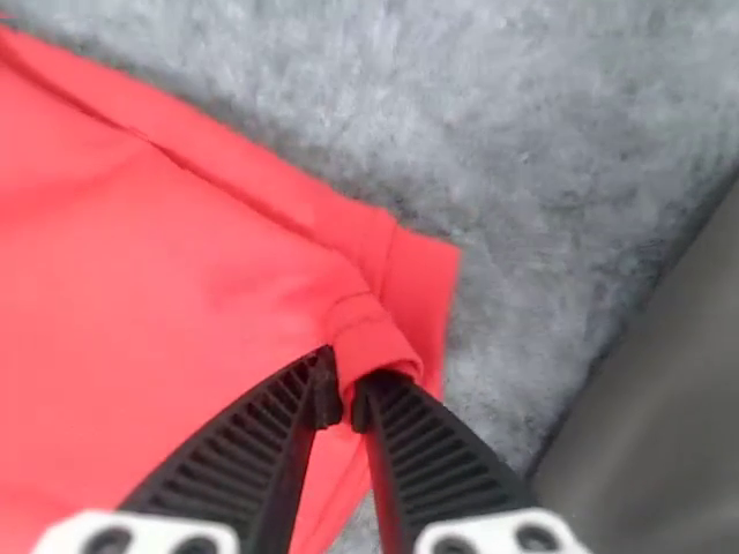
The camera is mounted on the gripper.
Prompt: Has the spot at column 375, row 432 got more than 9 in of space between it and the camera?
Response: No

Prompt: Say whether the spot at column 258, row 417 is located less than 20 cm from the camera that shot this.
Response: Yes

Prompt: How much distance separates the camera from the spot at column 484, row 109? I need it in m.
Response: 0.148 m

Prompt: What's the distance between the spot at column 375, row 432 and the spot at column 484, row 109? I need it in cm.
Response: 9.5 cm

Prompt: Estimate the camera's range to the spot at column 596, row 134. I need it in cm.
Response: 15.1 cm

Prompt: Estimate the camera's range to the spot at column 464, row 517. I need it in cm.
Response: 8.0 cm

